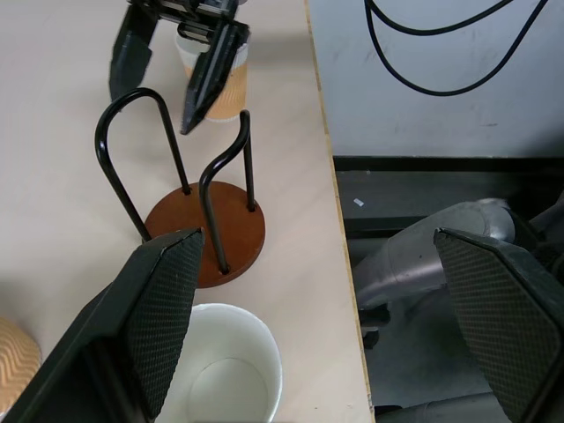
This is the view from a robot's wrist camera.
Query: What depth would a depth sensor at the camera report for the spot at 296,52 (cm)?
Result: 45.1 centimetres
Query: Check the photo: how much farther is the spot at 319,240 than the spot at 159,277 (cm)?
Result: 23.5 centimetres
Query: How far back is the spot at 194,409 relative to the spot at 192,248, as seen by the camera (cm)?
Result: 13.8 centimetres
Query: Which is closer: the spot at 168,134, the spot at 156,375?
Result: the spot at 156,375
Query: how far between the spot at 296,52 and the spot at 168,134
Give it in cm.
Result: 27.1 centimetres
